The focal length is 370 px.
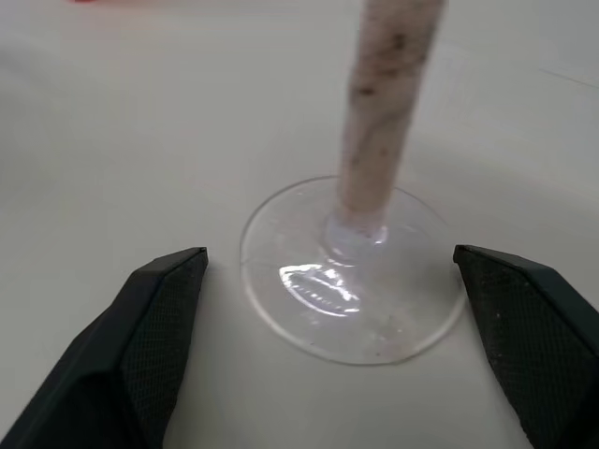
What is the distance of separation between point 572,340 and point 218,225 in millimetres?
92

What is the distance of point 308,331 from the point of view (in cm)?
9.6

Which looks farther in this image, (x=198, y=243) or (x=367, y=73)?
(x=198, y=243)

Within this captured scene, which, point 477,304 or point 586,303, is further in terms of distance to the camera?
point 477,304

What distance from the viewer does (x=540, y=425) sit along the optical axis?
0.068 meters

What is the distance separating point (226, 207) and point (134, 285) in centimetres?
5.6

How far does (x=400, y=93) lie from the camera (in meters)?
0.065

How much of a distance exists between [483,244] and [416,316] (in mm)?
34

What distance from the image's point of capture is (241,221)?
0.388 feet

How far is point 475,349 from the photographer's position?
0.094 meters

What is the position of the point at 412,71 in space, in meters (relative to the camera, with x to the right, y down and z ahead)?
(0.020, -0.026, 0.063)

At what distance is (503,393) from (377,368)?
2.9 cm

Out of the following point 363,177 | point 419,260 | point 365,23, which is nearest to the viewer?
point 365,23

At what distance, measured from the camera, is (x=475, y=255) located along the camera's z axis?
0.088 meters

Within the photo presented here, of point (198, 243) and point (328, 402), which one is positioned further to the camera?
point (198, 243)

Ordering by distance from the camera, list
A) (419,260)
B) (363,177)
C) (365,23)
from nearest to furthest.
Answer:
1. (365,23)
2. (363,177)
3. (419,260)

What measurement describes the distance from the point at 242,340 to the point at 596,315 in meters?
0.074

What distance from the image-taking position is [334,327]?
0.317 ft

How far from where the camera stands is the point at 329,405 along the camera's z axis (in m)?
0.085

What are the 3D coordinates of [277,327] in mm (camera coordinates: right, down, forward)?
(-4, 27, 97)

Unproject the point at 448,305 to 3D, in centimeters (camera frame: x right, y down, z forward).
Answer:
(4.2, 2.2, 10.1)

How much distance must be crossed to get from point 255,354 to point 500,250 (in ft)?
0.258

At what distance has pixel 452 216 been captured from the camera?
12.0cm
